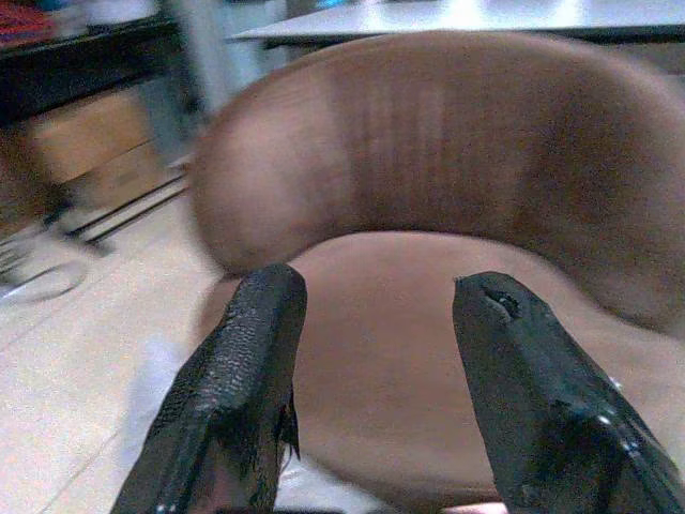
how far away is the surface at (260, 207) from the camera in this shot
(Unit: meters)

0.801 m

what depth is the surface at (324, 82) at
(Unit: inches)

33.2 in

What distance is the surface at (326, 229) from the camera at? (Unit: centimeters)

89.2 cm

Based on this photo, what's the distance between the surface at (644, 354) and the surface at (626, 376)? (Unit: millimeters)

59 mm

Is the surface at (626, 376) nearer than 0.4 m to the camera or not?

no

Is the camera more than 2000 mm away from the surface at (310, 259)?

no

